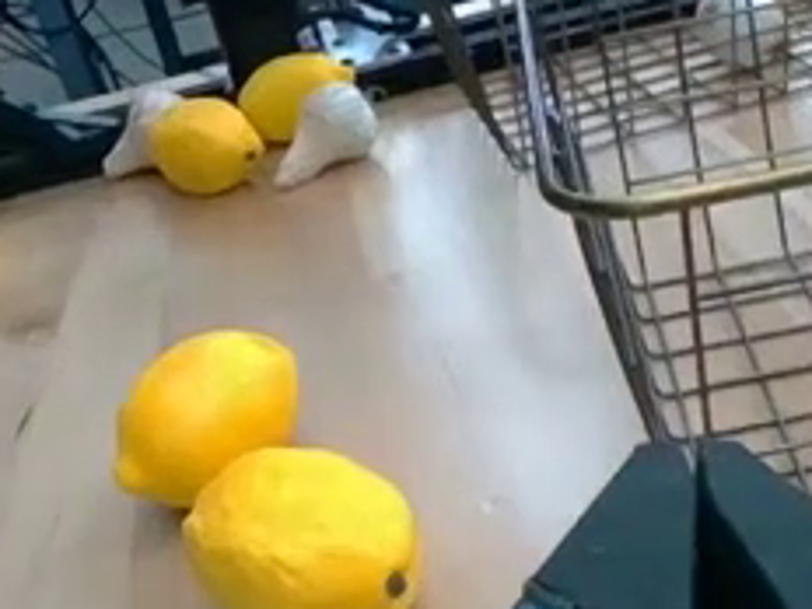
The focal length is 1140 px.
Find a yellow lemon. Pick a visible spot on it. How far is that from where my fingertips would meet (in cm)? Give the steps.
Where the fingertips would meet: at (683, 499), depth ≈ 10.9 cm
Yellow lemon: at (302, 537), depth ≈ 28.7 cm
Forward = object depth − fingertip depth = 28.7 − 10.9 = 17.8 cm
Right of the fingertips ≈ -7.9 cm
Down from the fingertips ≈ 4.0 cm
Total distance = √(forward² + right² + down²) = √(17.8² + (-7.9)² + 4.0²) = 19.9 cm
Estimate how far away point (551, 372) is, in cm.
39.9
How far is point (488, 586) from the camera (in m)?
0.310
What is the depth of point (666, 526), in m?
0.085
